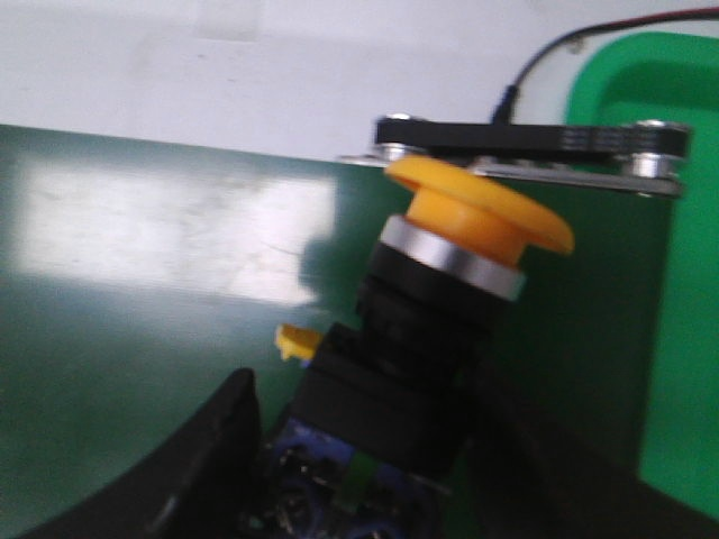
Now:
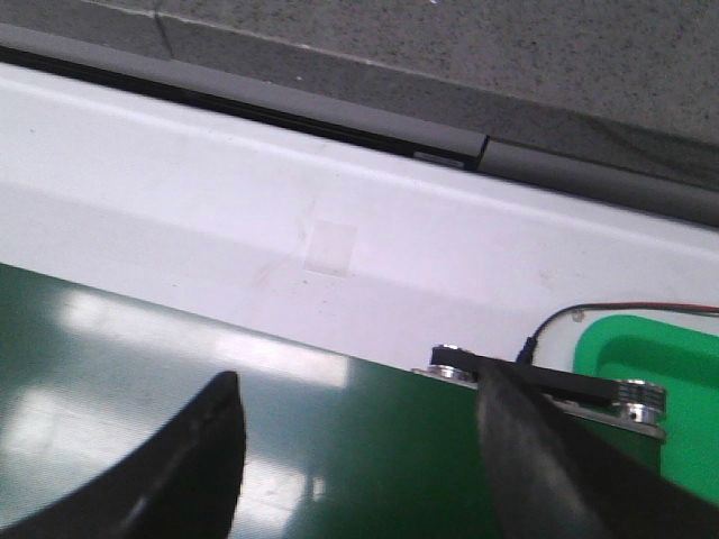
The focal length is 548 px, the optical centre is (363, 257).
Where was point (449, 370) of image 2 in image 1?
[398, 148]
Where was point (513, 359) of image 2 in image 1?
[485, 119]
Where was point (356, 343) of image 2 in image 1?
[281, 130]
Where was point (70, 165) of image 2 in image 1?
out of view
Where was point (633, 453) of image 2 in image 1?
[641, 220]
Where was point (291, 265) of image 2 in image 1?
[178, 34]
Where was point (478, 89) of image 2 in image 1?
out of view
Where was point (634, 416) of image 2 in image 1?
[641, 169]
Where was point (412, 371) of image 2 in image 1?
[341, 157]
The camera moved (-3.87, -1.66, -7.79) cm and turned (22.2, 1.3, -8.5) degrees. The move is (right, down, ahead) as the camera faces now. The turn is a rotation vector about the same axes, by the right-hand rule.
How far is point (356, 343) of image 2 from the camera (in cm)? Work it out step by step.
In image 1: (281, 130)
Lens distortion: small
Corrected for the turn = (281, 130) rotated by (-22.2, -1.3, 8.5) degrees = (273, 333)
Shift in x = 273 - 356 = -83 px
Pixels from centre = 273 - 363 = -90 px
Depth = (focal length · move right - pixels from centre · move ahead) / shift = (548 · (-3.87) - (-90) · (-7.79)) / (-83) = (-2120.76 - 701.1) / (-83) = -2821.86 / (-83) = 34.0 cm
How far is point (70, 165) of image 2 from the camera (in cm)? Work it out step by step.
In image 1: out of view, so can't triangulate
Depth ≈ 39.5 cm
